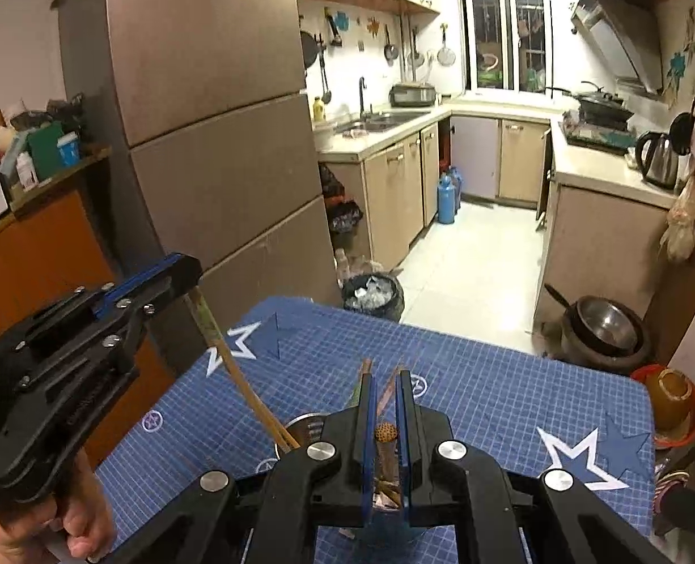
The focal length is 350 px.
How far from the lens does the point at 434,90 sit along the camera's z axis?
2478 mm

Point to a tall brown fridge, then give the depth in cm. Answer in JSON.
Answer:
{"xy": [214, 131], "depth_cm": 72.8}

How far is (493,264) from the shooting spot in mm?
1972

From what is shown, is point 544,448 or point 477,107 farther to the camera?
point 477,107

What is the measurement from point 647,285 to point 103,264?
1885 millimetres

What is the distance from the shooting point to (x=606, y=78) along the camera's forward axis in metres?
1.78

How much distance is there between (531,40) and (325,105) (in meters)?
1.94

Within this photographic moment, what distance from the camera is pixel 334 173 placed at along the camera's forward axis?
60.13 inches

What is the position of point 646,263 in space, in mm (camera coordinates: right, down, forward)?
(1142, -81, 979)

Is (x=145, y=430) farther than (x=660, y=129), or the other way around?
(x=660, y=129)

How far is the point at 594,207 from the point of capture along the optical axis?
1.00 m

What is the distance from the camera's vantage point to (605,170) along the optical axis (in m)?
1.02

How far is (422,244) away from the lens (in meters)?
2.26

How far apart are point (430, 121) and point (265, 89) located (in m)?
1.54

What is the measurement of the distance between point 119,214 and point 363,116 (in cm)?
176.9

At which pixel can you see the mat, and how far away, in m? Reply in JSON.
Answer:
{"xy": [479, 396], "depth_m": 0.463}

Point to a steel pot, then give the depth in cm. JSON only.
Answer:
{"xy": [606, 324], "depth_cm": 107.7}

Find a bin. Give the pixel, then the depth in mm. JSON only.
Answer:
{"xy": [373, 295], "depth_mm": 1511}

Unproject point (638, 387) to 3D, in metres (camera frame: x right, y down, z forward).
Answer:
(0.460, 0.169, 0.395)

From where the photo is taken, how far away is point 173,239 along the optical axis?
0.72 meters

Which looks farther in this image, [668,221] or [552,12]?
[552,12]
